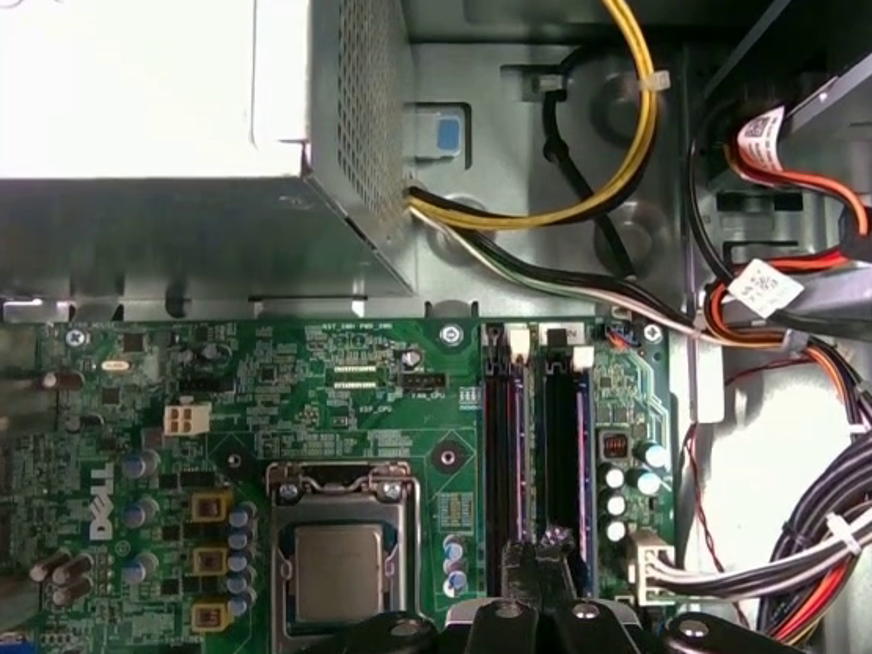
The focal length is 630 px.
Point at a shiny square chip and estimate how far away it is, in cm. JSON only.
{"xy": [337, 571], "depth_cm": 21.2}
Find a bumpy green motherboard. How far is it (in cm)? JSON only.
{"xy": [230, 395], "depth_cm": 22.0}
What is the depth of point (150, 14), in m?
0.084
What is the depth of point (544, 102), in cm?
24.2
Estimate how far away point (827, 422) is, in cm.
24.3
